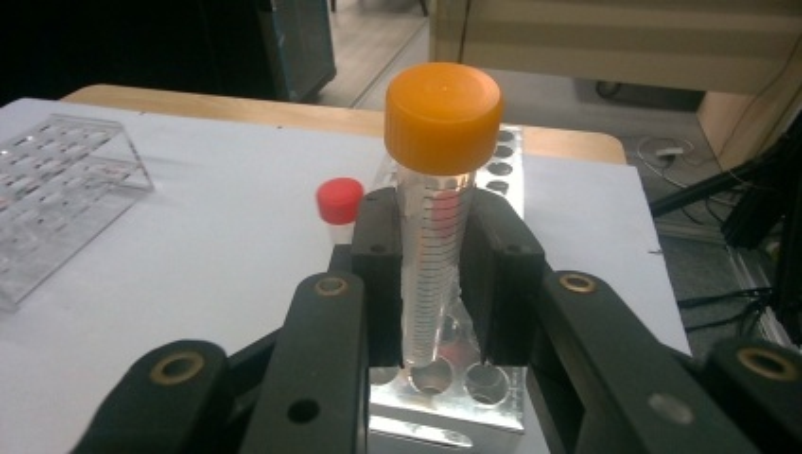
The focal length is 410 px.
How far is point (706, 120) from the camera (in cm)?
176.9
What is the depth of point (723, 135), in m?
1.579
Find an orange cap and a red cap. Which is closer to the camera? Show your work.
Orange cap: pixel (443, 108), depth ≈ 6.0 cm
Red cap: pixel (341, 192), depth ≈ 17.6 cm
Comparison: 6.0 < 17.6
Answer: orange cap
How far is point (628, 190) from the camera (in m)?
0.392
